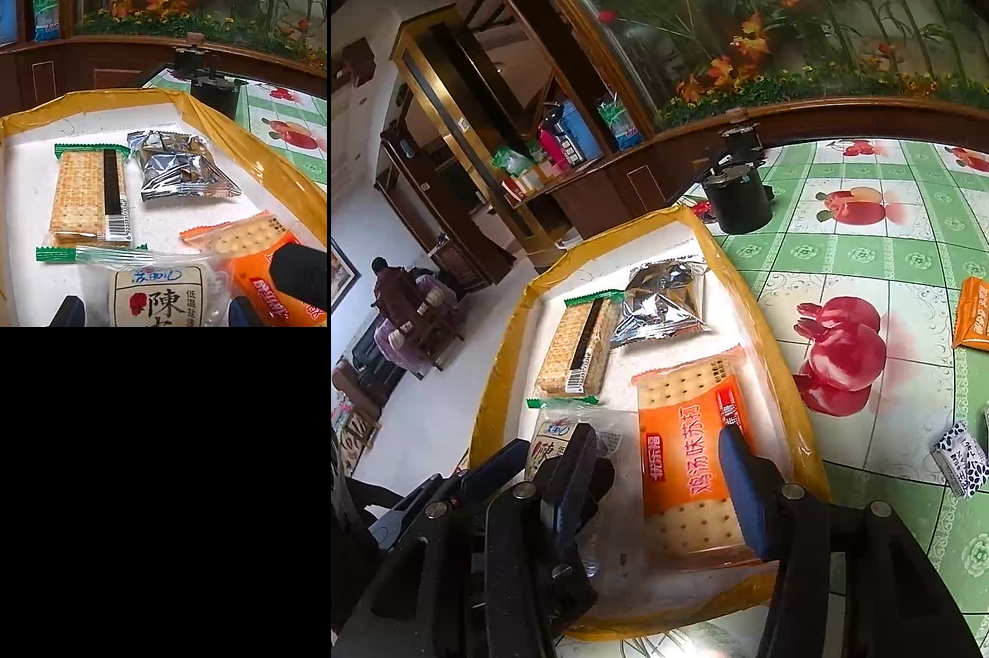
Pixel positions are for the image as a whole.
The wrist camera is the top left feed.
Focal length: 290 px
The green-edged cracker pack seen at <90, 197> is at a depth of 17 cm.
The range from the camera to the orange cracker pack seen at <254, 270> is 14 cm.
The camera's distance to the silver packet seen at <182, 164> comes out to 20 cm.
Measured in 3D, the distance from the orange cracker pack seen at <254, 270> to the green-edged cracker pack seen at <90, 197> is 11 cm.
